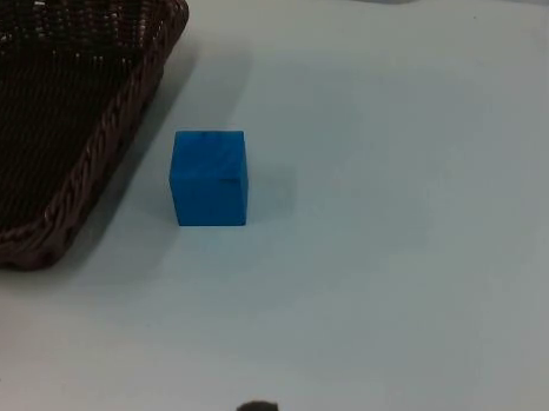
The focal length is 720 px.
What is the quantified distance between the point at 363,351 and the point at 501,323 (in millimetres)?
90

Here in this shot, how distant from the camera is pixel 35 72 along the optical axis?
0.605 metres

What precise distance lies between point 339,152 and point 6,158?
24.3 centimetres

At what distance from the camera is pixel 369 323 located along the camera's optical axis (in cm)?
44.4

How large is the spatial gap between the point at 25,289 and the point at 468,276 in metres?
0.287

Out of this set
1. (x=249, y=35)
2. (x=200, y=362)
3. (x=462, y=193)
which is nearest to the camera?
(x=200, y=362)

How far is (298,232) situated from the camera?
498 millimetres

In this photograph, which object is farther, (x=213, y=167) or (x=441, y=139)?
(x=441, y=139)

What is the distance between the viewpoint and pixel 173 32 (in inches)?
21.65

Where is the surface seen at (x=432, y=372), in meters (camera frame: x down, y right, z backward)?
(0.100, 0.094, -0.418)

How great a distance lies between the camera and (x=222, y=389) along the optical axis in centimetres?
41.5

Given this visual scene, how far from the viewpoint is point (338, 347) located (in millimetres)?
432

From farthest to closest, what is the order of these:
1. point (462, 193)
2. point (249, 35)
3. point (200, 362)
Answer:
1. point (249, 35)
2. point (462, 193)
3. point (200, 362)

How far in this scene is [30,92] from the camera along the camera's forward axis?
0.588m

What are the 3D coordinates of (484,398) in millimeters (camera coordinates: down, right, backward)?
(112, 122, -405)

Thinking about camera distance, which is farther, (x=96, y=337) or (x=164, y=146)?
(x=164, y=146)

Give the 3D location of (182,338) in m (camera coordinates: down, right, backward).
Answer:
(0.082, -0.057, -0.440)

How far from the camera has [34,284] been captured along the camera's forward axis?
0.471m

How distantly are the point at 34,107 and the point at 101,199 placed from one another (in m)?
0.108

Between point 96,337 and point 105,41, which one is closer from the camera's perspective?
point 96,337

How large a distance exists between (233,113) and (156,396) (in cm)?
25.4

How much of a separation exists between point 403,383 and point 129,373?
0.162 m

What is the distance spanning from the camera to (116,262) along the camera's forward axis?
18.99 inches
